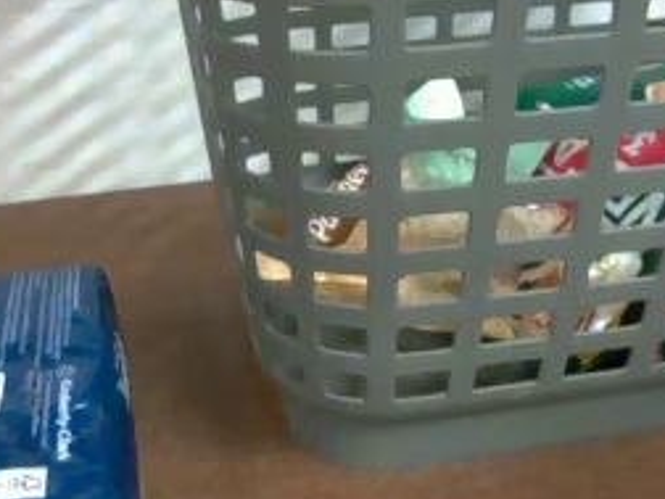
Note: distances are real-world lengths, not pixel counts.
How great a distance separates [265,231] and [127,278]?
8.80 inches

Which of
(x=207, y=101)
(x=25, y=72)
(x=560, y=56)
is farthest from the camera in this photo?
(x=25, y=72)

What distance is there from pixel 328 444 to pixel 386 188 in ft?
0.45

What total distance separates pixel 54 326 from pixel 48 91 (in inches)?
11.61

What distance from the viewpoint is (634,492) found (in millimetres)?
344

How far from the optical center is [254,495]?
0.34 meters

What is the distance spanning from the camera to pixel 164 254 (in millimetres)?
525

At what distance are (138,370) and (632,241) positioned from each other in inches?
9.43

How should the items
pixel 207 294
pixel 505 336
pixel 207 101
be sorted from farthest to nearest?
1. pixel 207 294
2. pixel 505 336
3. pixel 207 101

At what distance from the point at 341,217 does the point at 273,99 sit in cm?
5.2

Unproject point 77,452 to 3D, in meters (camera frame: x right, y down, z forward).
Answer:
(-0.080, 0.064, 0.261)

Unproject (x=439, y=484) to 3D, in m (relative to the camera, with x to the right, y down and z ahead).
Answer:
(0.043, 0.096, 0.348)

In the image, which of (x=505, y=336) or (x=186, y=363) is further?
(x=186, y=363)

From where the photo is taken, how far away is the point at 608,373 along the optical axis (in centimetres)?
34.0

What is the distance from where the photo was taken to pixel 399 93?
0.805 feet

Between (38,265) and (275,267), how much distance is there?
266 millimetres

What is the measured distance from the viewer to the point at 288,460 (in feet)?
1.19

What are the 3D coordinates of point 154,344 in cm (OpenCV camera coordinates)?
(-9.3, 5.0, 43.9)

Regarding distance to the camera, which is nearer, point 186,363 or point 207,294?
point 186,363

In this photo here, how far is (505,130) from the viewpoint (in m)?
0.26

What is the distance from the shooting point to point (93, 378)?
0.970ft

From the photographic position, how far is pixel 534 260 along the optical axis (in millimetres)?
292

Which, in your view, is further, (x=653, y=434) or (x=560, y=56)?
(x=653, y=434)
